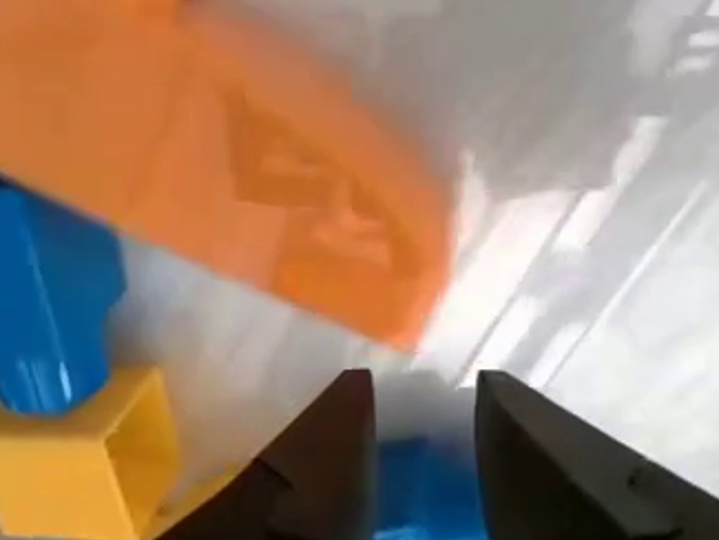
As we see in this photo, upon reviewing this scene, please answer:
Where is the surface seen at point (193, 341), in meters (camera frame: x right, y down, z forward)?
(-0.042, 0.018, 0.183)

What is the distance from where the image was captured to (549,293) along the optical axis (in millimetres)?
162

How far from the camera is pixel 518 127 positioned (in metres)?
0.149

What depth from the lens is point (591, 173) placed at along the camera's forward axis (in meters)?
0.150

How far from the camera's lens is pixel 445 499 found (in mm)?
167

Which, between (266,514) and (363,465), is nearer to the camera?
(266,514)

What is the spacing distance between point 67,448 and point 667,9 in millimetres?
157

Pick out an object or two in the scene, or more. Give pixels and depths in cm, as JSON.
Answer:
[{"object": "orange wedge block", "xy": [200, 138], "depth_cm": 12.4}]

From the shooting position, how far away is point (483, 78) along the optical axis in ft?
0.479

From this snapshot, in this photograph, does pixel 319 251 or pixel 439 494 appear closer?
pixel 319 251

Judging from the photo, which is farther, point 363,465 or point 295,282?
point 295,282

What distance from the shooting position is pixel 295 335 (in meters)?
0.177

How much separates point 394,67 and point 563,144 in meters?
0.038

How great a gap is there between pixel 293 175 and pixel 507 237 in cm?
5.7

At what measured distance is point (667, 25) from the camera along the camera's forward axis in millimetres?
137

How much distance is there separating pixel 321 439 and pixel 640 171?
0.330 feet

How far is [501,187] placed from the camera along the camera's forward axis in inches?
6.07

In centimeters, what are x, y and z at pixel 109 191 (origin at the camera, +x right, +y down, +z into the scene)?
(-4.5, -1.4, 12.8)
